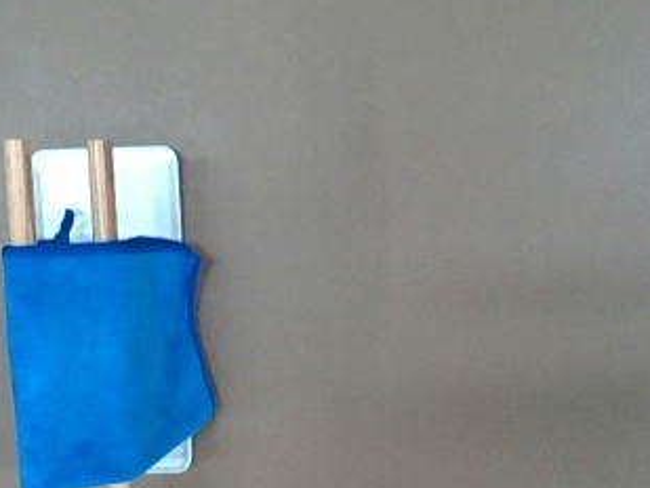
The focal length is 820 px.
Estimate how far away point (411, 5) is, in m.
0.57
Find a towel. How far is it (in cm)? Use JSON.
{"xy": [112, 388], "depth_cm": 49.8}
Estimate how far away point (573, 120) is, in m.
0.58
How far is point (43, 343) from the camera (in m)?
0.47
